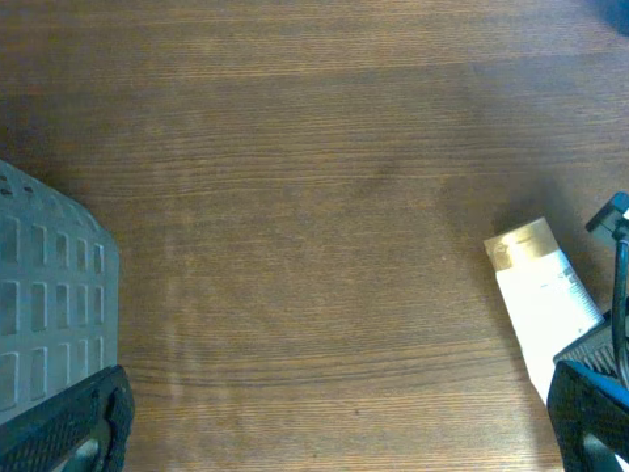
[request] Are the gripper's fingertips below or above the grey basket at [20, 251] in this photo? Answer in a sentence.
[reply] In the photo, the gripper's fingertips are below the grey basket at [20, 251].
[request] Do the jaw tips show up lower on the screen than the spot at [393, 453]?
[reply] No.
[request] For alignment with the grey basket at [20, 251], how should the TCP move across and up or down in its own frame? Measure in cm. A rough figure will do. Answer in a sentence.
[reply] Go 17 cm to the left and 3 cm down.
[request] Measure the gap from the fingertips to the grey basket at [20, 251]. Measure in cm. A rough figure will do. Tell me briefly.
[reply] 21 cm away.
